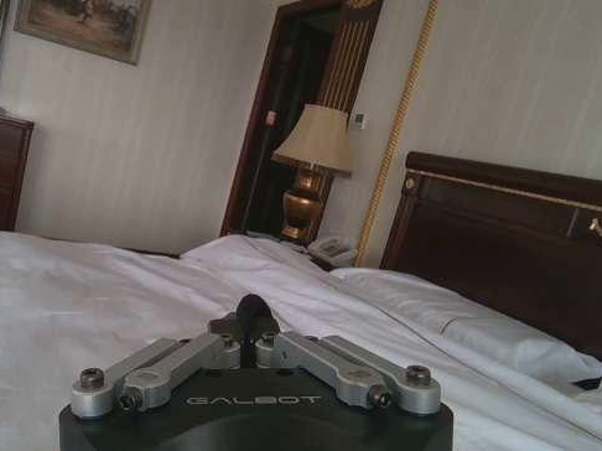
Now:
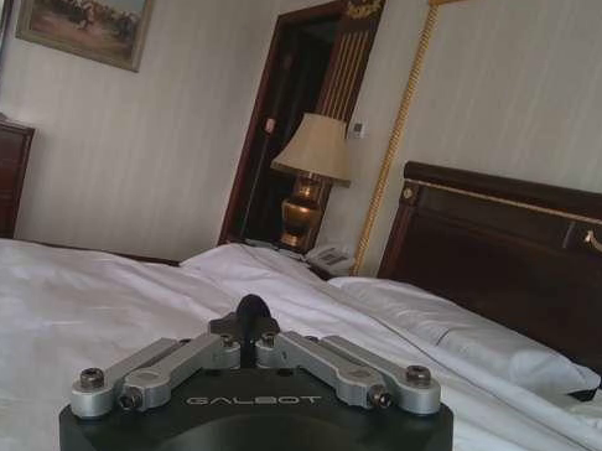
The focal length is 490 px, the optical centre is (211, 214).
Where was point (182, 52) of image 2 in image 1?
[182, 45]
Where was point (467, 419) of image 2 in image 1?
[471, 406]
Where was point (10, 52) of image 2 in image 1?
[9, 46]
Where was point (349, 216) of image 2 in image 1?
[351, 207]
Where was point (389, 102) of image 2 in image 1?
[391, 92]
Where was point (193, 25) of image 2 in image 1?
[193, 17]
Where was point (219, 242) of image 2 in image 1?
[221, 234]
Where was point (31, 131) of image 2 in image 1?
[31, 125]
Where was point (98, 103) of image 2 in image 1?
[98, 96]
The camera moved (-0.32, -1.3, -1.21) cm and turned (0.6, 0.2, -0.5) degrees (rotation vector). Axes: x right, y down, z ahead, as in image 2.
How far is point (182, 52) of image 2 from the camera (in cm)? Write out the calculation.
Same point in image 1: (182, 45)
Lens distortion: small
With the camera's turn undone = (182, 45) rotated by (-0.6, -0.2, 0.5) degrees = (182, 50)
Disparity in y = 50 - 52 = -2 px, too small to triangulate
Depth ≈ 345.9 cm
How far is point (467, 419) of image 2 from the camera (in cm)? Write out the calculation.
Same point in image 1: (471, 406)
Lens distortion: small
With the camera's turn undone = (471, 406) rotated by (-0.6, -0.2, 0.5) degrees = (468, 414)
Disparity in y = 414 - 419 = -5 px, too small to triangulate
Depth ≈ 83.1 cm
